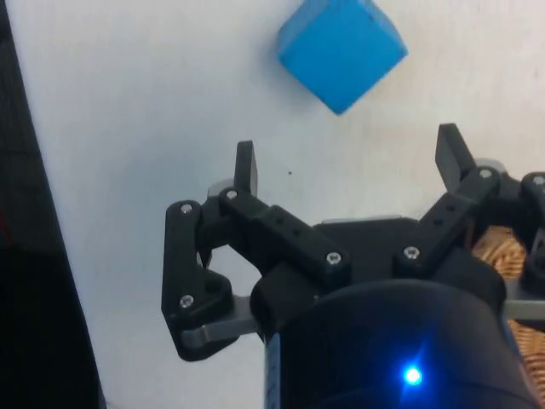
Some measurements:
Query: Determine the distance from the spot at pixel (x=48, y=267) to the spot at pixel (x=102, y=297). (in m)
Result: 1.128 meters.
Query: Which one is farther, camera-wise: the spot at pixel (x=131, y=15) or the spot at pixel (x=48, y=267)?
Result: The spot at pixel (x=48, y=267).
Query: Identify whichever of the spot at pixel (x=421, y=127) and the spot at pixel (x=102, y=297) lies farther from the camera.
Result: The spot at pixel (x=102, y=297).
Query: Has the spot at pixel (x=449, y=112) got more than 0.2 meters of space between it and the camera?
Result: Yes.
